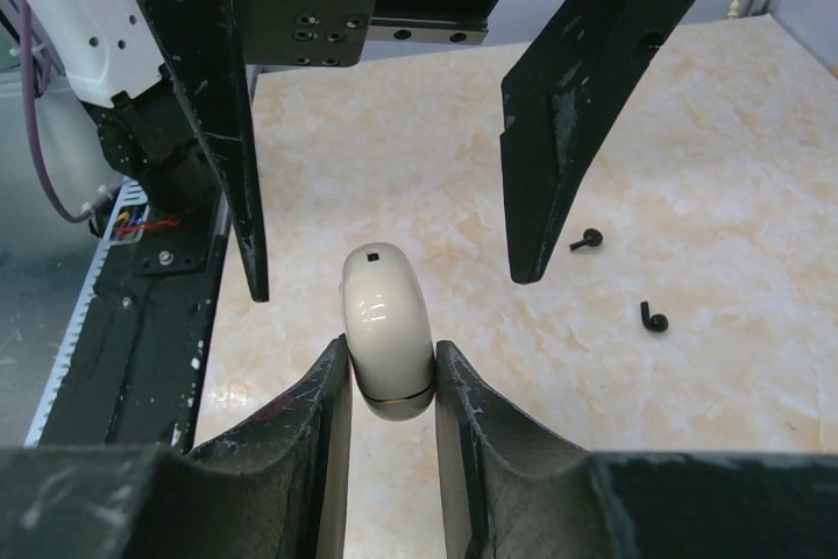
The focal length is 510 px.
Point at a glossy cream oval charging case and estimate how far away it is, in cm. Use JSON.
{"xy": [383, 303], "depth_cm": 12.6}
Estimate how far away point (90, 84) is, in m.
0.386
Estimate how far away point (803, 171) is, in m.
0.503
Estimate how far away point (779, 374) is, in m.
0.380
